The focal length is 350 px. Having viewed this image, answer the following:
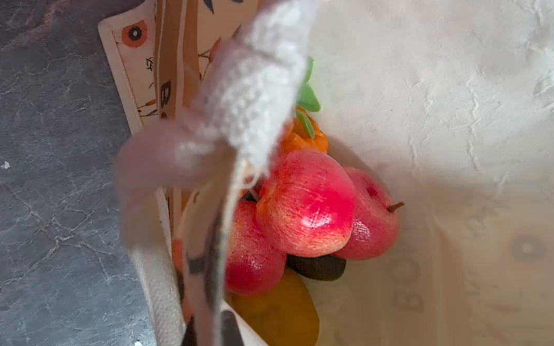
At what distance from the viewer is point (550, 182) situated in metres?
0.274

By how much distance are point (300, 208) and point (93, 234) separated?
0.632 feet

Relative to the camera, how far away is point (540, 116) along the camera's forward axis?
0.254 meters

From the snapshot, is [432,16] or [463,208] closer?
[432,16]

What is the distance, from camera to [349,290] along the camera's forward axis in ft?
1.035

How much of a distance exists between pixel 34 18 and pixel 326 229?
28.5 cm

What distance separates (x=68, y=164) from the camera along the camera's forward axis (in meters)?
0.275

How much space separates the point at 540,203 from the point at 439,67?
0.358 feet

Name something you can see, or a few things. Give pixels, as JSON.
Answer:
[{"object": "white handle", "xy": [254, 81]}]

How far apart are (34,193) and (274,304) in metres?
0.213

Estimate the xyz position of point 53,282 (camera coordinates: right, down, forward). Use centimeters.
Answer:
(-18.7, 8.6, 27.3)

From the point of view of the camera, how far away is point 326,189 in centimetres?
20.9

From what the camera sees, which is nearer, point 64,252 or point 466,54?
point 466,54

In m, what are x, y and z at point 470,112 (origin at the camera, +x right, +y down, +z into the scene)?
(0.129, -0.041, 0.269)

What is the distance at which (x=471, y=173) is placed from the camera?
28.9 cm

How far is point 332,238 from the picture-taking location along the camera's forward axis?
212 mm

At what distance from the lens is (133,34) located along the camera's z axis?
292 mm
